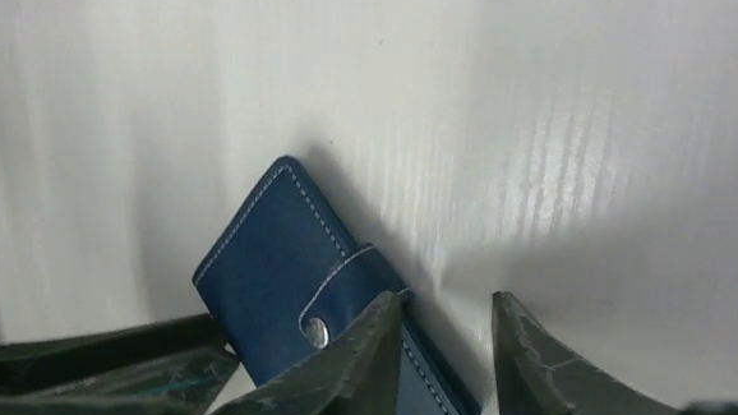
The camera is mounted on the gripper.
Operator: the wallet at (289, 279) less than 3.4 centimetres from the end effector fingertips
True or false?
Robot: False.
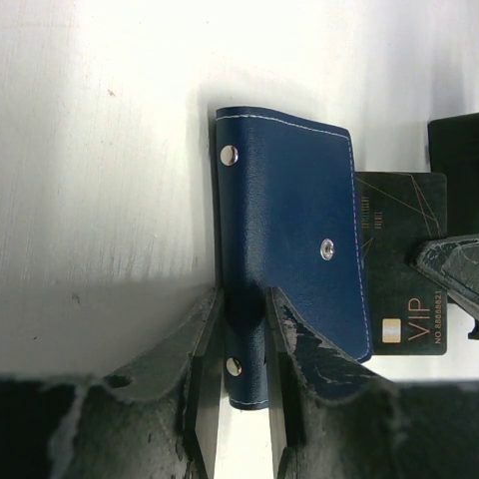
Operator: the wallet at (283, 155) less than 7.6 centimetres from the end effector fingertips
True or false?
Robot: True.
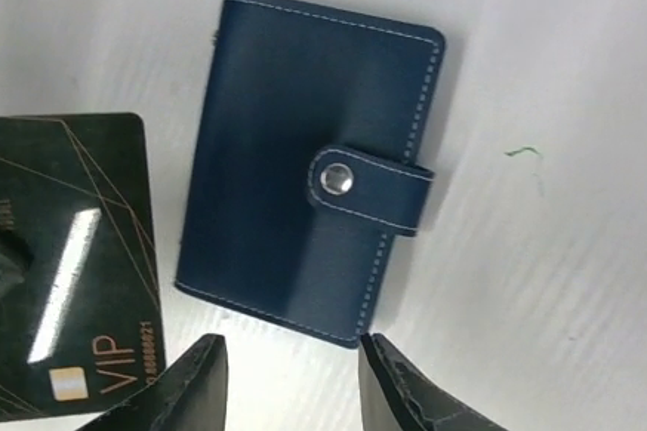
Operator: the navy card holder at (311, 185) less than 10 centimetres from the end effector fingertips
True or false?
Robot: True.
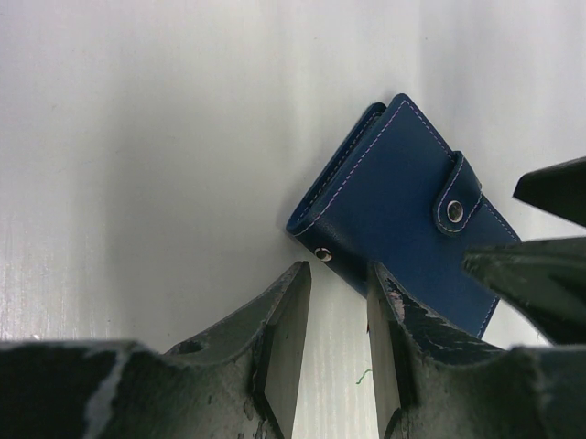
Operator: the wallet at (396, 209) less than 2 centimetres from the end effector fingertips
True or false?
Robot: False.
